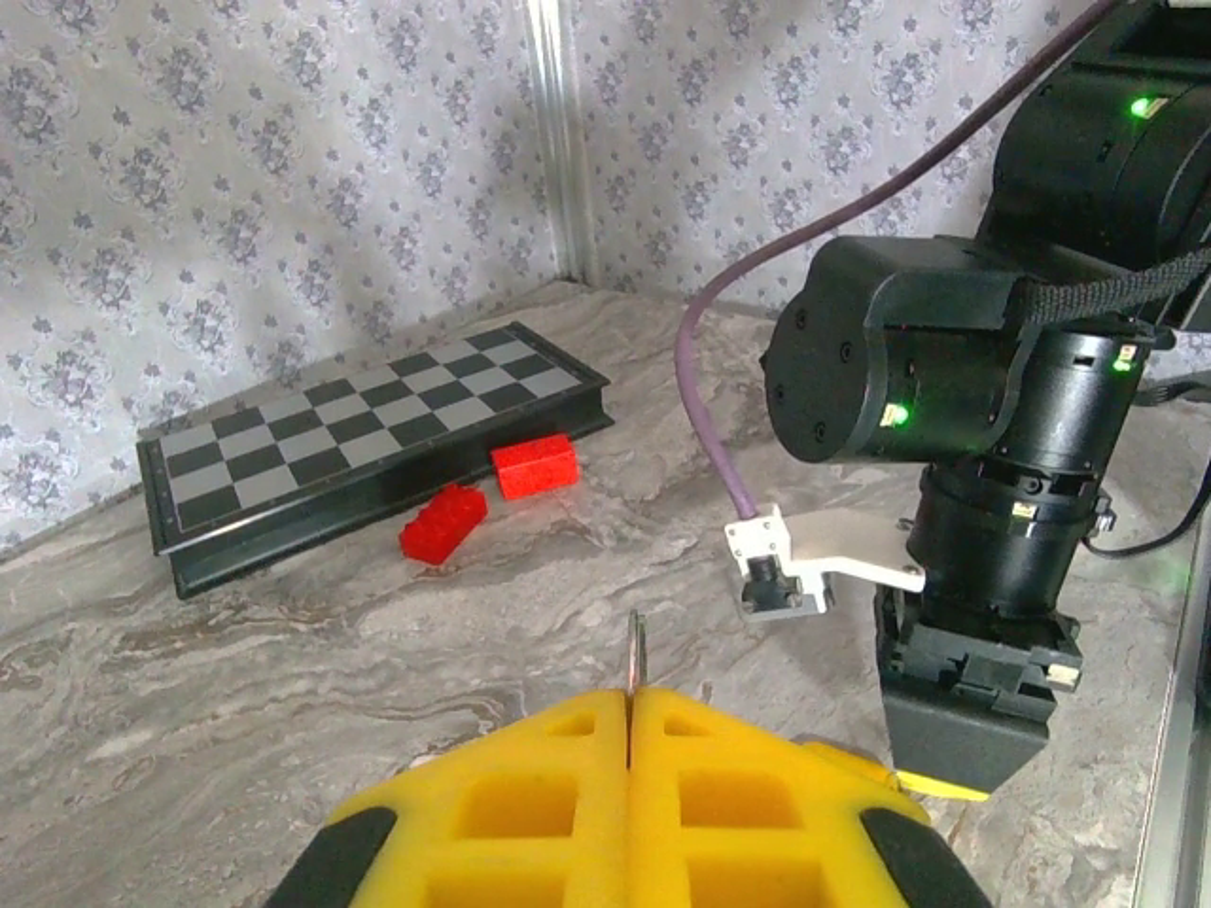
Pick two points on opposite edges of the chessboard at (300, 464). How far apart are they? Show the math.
True span ≈ 35.4 cm
Edge pixels: (150, 525), (570, 356)
Apparent span = √((570 - 150)² + (525 - 356)²) = 453 px
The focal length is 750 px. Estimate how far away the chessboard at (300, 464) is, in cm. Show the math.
Distance from the camera = focal length × true span / apparent span = 750 × 35.4 / 453 = 58.6 cm
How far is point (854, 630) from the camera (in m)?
0.427
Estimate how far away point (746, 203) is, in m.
0.850
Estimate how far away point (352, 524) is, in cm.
54.8
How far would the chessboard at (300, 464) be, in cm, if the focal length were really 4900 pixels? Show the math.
Distance from the camera = focal length × true span / apparent span = 4900 × 35.4 / 453 = 382.9 cm
